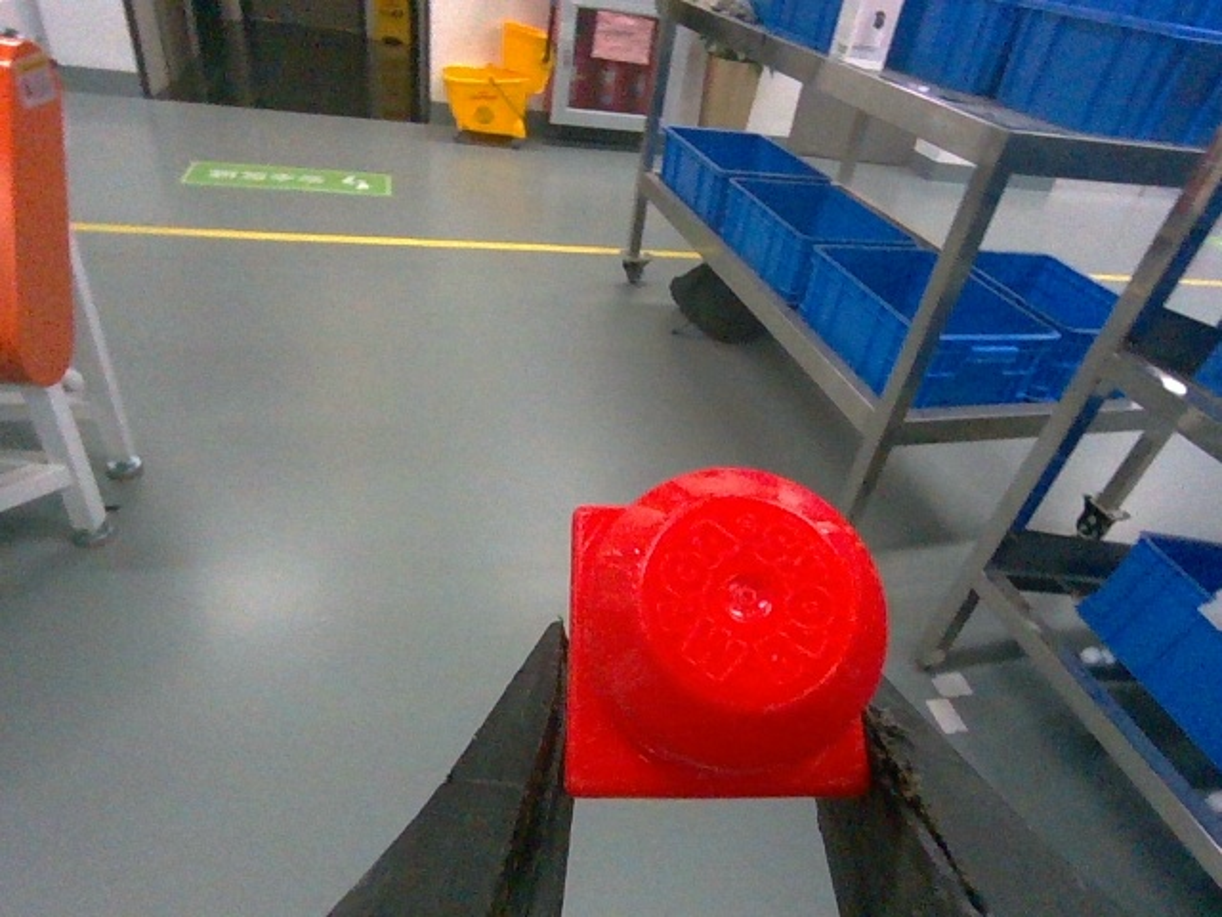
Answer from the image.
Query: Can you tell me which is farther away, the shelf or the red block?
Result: The shelf.
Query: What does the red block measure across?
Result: Approx. 32 millimeters.
